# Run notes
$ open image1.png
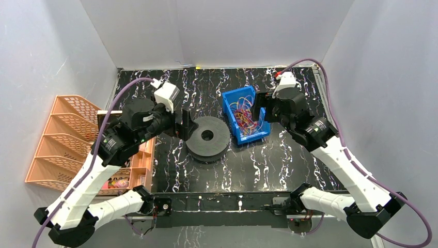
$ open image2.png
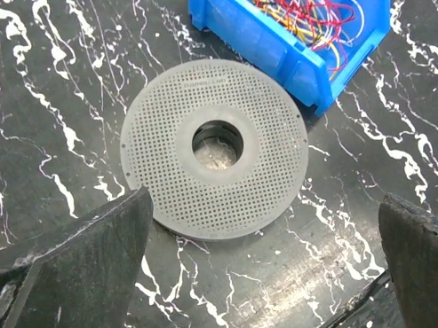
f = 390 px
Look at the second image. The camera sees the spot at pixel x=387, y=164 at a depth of 49 centimetres.
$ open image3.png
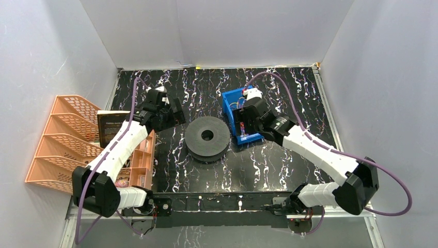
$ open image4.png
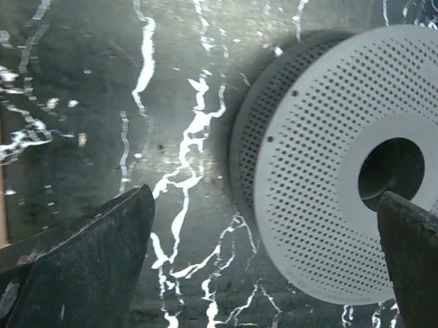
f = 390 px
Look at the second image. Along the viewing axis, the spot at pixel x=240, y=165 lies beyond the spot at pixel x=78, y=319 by 31 centimetres.
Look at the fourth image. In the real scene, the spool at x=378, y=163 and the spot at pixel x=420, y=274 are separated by 22 centimetres, point to point.
